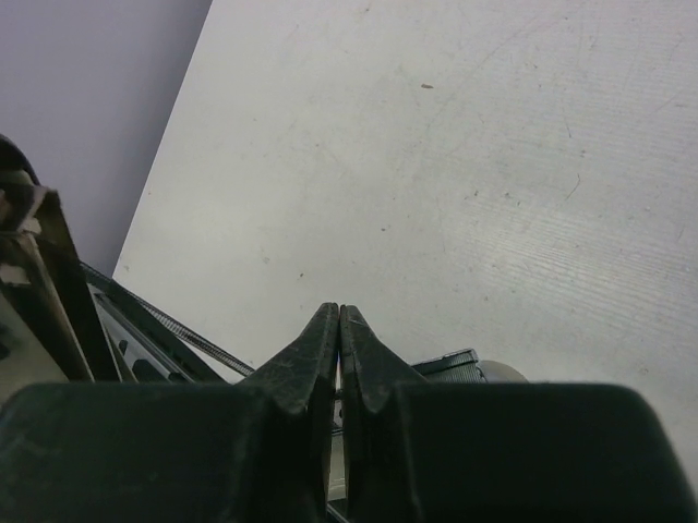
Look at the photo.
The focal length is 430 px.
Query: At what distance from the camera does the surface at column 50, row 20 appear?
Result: 52.2 centimetres or so.
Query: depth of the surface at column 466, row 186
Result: Approximately 34.1 centimetres.
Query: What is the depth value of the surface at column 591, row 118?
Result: About 29.7 centimetres from the camera.
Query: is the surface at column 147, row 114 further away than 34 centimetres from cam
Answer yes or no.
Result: yes
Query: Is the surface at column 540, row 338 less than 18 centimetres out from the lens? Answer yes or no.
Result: no
